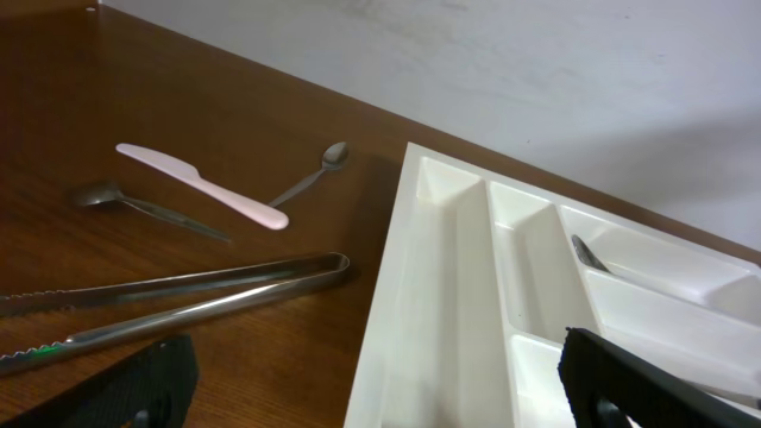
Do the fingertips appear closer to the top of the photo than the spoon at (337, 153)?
no
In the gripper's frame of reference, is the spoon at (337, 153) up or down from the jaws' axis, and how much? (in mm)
down by 66
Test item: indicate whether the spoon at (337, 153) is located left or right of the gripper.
left
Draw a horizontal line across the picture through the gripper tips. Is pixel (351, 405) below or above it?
below
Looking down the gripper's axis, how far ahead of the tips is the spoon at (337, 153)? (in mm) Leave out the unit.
376
